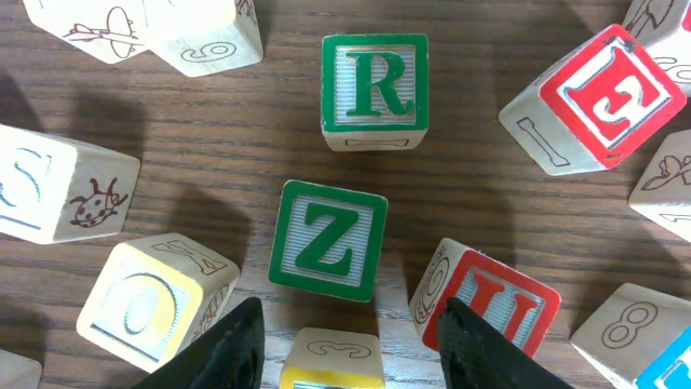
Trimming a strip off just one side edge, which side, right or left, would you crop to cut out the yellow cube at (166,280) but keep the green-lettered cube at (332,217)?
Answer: left
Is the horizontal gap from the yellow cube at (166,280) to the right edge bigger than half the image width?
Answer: yes
